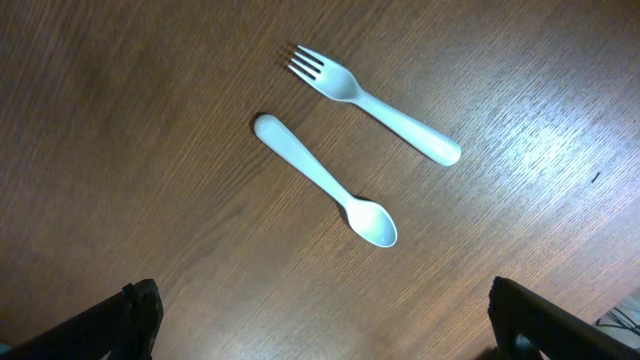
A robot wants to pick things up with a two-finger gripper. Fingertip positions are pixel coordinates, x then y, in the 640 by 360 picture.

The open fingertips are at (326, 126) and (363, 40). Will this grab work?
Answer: Yes

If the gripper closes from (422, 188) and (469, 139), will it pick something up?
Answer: No

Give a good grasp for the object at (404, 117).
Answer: [[365, 125], [391, 89]]

